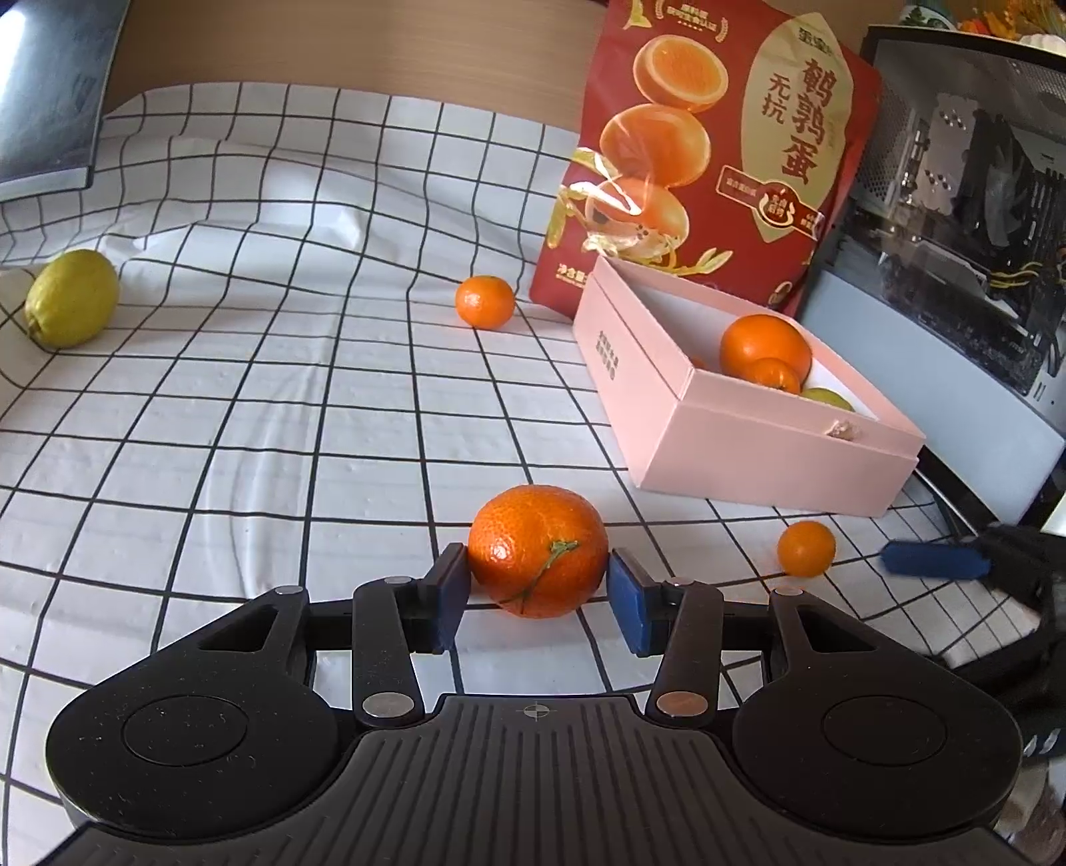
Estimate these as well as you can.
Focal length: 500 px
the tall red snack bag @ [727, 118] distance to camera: 0.315 metres
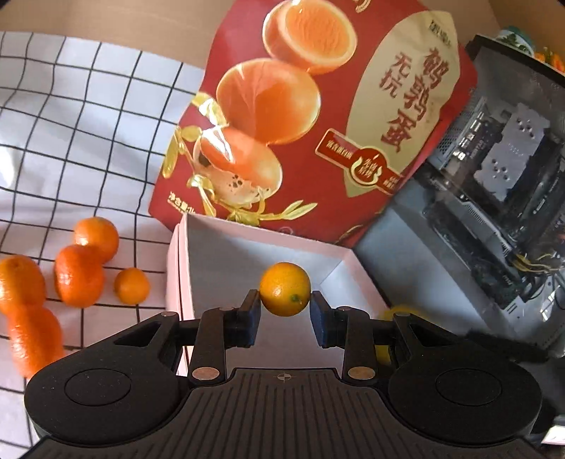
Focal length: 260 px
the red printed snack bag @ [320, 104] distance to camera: 0.197 metres
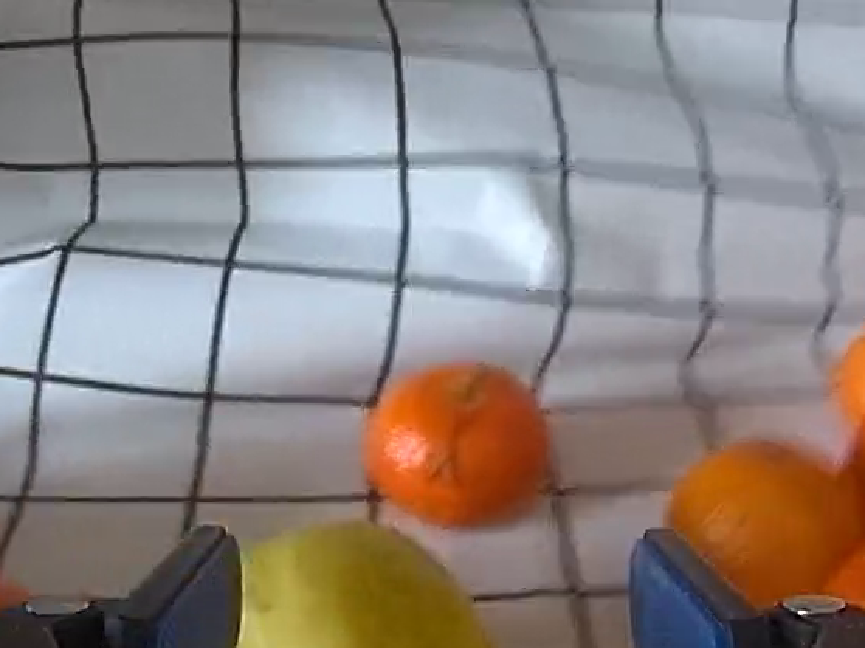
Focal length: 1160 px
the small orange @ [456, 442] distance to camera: 0.269 metres
